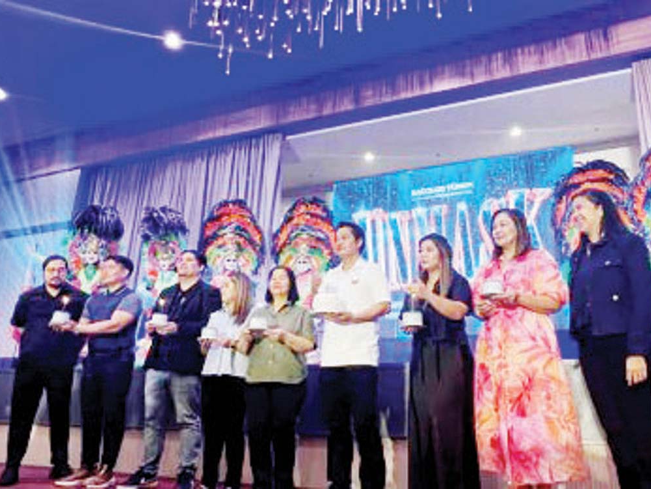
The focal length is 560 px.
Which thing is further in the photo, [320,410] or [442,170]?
[442,170]

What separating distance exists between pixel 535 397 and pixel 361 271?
1.20 metres

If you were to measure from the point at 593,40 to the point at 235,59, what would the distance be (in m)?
3.44

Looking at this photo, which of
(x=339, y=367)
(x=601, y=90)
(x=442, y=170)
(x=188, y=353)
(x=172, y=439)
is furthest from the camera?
(x=442, y=170)

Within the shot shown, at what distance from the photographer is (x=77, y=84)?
633cm

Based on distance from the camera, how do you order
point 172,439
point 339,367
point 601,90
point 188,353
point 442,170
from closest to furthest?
point 339,367
point 188,353
point 172,439
point 601,90
point 442,170

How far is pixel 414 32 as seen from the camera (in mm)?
5311

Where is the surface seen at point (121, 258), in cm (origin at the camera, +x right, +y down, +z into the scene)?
(-142, 10, 399)

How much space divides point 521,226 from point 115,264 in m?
2.72

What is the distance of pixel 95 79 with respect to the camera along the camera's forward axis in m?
6.22

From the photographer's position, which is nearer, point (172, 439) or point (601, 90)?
point (172, 439)

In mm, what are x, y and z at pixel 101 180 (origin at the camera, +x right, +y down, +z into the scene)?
(-2913, -830, 7447)

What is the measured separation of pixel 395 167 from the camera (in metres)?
7.46

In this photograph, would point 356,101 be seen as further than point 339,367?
Yes

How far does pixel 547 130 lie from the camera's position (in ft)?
20.8

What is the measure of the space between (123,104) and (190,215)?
154 cm

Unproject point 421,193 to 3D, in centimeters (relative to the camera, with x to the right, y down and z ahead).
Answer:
(120, -65, 701)

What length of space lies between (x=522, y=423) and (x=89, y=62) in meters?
5.56

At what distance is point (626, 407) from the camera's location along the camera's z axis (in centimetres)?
207

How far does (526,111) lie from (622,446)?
177 inches

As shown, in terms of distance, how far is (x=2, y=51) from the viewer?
19.2ft

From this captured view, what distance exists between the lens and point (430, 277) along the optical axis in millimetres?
2883

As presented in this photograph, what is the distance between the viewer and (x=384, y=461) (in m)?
2.80
